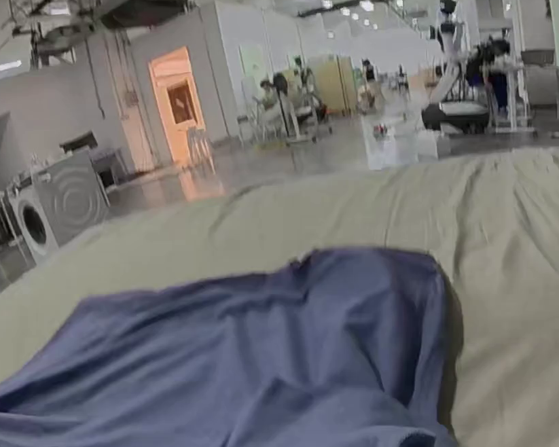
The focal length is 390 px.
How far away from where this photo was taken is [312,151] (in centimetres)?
483.1

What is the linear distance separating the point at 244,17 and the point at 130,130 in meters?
3.161

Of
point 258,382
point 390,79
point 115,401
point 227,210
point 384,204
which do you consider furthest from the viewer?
point 390,79

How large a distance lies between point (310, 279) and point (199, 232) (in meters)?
0.491

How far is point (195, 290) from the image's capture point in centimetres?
57.5

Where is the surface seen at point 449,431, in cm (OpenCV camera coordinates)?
(12.0, 15.4, 23.5)

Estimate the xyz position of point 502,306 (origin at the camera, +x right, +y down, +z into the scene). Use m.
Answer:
(0.232, 0.083, 0.349)

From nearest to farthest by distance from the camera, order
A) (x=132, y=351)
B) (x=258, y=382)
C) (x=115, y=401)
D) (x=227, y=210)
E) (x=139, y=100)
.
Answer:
(x=258, y=382) → (x=115, y=401) → (x=132, y=351) → (x=227, y=210) → (x=139, y=100)

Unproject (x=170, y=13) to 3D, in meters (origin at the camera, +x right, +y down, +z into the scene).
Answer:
(-2.395, -4.178, 7.043)

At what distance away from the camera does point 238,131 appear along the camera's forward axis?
7.445m

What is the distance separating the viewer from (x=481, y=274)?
41.8 centimetres

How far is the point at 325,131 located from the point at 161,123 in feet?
12.057

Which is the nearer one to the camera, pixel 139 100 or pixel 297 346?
pixel 297 346

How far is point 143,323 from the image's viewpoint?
54.0 cm

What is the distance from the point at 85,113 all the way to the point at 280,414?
867.7cm

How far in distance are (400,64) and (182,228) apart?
6.741 metres

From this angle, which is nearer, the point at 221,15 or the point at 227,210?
the point at 227,210

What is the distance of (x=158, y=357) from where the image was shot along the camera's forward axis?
45.7 centimetres

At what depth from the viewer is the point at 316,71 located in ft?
23.286

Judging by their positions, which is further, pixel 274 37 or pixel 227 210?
pixel 274 37

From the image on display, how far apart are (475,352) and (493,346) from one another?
0.018 meters

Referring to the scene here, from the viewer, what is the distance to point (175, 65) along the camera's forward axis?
7488 millimetres

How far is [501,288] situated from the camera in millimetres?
378
